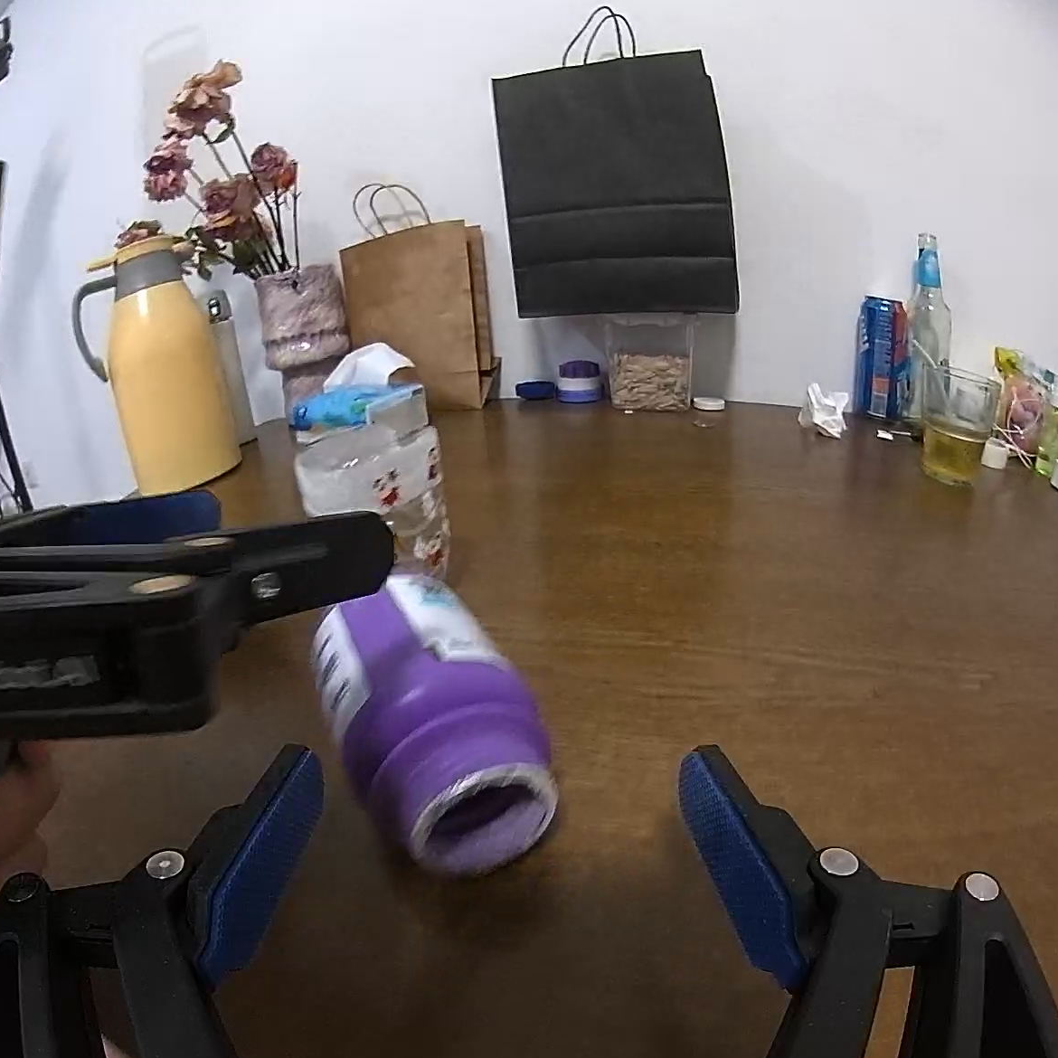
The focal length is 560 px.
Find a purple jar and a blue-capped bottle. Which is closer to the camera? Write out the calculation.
Purple jar: at (442, 738), depth ≈ 14.1 cm
Blue-capped bottle: at (929, 317), depth ≈ 47.1 cm
Depths: 14.1 < 47.1
Answer: purple jar
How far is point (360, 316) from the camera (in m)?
0.705
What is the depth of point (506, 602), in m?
0.291
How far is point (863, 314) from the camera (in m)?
0.522
